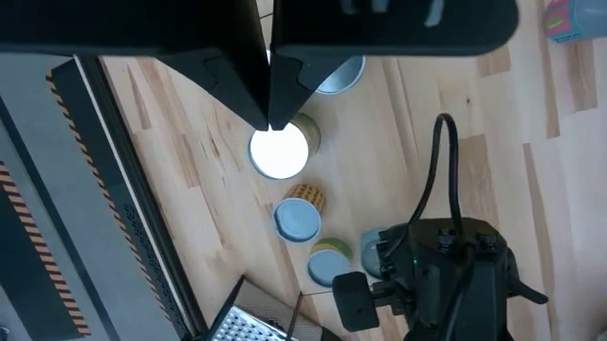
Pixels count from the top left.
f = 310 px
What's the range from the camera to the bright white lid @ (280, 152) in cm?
About 33.3 cm
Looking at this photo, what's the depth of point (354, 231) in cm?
About 44.3 cm
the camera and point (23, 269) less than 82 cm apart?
No
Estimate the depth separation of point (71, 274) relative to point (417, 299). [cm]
About 162.6 cm
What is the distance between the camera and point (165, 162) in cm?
About 52.4 cm
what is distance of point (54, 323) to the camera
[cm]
About 200.2 cm
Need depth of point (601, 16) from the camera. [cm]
About 31.7 cm
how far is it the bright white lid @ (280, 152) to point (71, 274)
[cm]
About 213.9 cm
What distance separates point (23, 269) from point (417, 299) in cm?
About 253.7 cm
